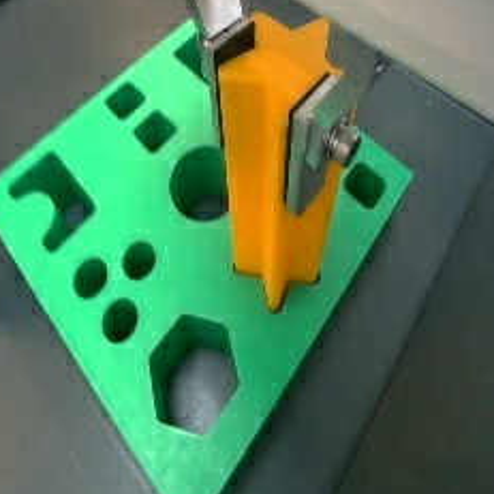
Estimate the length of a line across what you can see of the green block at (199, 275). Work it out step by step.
True size ≈ 23.7 cm
Endpoints: (20, 160), (308, 345)
Apparent size = √((308 - 20)² + (345 - 160)²) = 342 px
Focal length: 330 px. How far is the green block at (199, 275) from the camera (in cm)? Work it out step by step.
Distance = focal length × true size / apparent size = 330 × 23.7 / 342 = 22.9 cm
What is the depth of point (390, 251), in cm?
28.3
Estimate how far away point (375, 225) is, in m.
0.234
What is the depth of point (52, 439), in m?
0.223
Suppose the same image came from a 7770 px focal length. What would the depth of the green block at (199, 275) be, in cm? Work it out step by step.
Distance = focal length × true size / apparent size = 7770 × 23.7 / 342 = 538.4 cm
